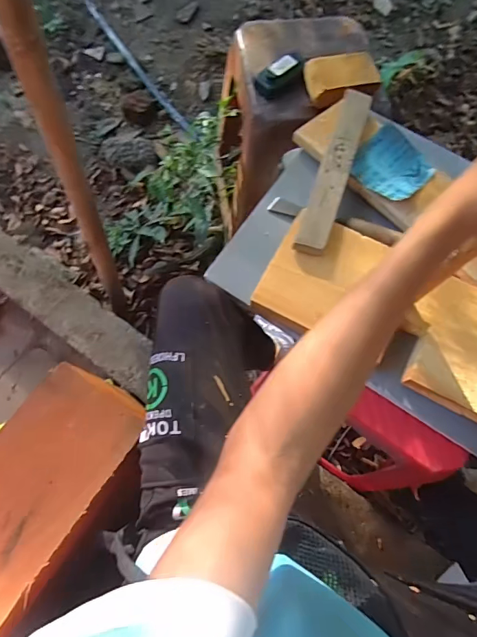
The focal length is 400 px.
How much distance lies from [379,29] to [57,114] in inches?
53.21

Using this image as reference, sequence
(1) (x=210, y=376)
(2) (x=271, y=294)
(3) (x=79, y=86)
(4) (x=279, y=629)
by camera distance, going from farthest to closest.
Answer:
(3) (x=79, y=86), (2) (x=271, y=294), (1) (x=210, y=376), (4) (x=279, y=629)

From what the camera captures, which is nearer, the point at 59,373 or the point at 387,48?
the point at 59,373

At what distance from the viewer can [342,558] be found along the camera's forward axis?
355mm

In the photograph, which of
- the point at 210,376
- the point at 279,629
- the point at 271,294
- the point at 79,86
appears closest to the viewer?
the point at 279,629

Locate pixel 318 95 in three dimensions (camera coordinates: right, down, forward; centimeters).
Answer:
(13.6, -37.8, 68.5)

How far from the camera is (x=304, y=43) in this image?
0.751 meters

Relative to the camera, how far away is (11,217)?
1118 mm

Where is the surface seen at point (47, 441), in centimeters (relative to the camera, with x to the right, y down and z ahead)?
(-22.6, 14.6, 48.0)

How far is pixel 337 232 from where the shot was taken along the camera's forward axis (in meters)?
0.574

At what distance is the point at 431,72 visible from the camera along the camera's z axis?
4.374 feet

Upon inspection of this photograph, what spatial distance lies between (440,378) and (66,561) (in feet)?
1.599

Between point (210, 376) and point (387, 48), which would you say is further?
point (387, 48)

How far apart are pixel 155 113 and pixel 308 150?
821mm

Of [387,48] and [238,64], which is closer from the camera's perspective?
[238,64]

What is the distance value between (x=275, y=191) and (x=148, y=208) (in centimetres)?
53.7

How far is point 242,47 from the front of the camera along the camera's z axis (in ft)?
2.490

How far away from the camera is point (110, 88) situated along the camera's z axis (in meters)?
1.308

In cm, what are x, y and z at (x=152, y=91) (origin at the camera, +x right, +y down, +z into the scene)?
(-27.3, -71.6, 127.8)

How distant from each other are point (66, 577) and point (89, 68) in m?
1.451

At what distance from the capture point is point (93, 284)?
1.014 meters

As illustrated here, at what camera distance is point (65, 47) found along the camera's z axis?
1354mm

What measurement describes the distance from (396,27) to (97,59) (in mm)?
1029
